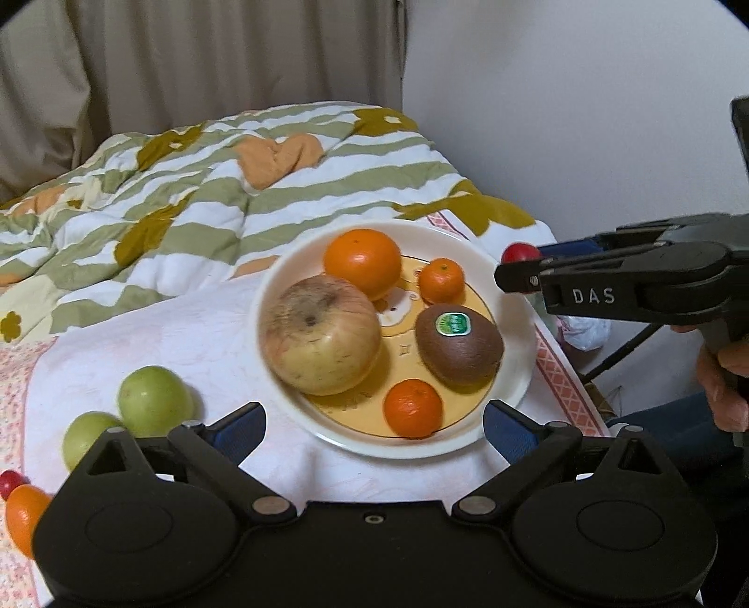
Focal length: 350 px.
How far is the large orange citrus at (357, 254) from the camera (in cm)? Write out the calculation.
Physical size: about 5.6 cm
Edge pixels: (334, 240), (397, 279)
Size in the image = sqrt((397 - 334)^2 + (279 - 240)^2) = 74 px
Distance = focal length * physical size / size in the image = 350 * 5.6 / 74 = 26.5 cm
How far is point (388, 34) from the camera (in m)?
0.90
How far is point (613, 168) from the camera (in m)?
0.51
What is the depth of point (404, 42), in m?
0.93
